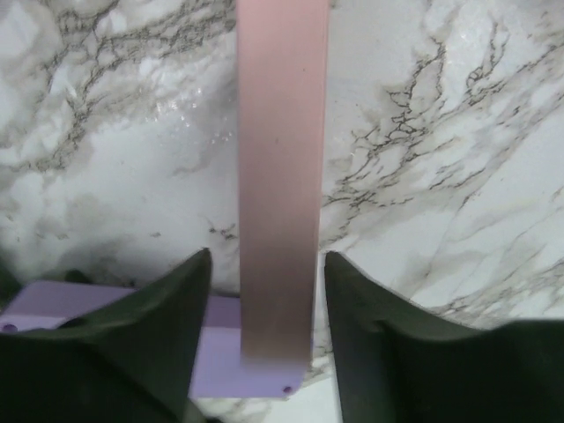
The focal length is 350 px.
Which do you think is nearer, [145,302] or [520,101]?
[145,302]

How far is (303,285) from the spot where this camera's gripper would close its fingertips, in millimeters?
28

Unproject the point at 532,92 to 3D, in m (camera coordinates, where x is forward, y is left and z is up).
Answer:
(0.165, -0.120, 0.060)

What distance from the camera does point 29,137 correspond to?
17.0 centimetres

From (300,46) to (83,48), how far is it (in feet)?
0.353

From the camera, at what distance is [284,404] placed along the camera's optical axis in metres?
0.276

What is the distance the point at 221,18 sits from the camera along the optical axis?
0.147 meters

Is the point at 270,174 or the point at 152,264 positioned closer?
the point at 270,174

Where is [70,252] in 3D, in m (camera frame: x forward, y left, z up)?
(0.203, 0.127, -0.022)

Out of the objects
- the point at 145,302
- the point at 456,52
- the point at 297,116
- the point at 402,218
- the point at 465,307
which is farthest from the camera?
the point at 465,307

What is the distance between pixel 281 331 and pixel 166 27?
0.137 metres

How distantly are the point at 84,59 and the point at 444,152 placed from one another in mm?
179

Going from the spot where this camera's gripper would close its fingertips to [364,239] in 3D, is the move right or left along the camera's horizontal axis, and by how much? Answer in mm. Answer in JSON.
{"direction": "right", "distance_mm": 53}

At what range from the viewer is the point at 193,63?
156mm

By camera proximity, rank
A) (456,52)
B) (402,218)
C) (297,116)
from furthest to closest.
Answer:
(402,218) > (456,52) > (297,116)

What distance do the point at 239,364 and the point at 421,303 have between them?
4.90 inches

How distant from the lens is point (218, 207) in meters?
0.191

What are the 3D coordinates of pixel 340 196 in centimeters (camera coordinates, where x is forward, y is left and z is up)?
(18.9, -3.1, 1.1)

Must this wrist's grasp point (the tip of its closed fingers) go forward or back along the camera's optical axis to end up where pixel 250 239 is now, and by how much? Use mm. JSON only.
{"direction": "back", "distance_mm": 27}

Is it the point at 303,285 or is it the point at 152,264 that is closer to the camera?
the point at 303,285

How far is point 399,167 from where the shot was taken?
0.597 feet

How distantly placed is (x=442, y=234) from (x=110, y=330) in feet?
0.613

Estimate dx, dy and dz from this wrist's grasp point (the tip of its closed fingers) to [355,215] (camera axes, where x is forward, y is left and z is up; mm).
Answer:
(46, -47, 19)

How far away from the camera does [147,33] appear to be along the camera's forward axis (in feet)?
0.491

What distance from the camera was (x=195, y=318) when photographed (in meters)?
0.090

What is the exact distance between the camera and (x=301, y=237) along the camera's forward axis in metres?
0.121

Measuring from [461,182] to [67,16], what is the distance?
20.5cm
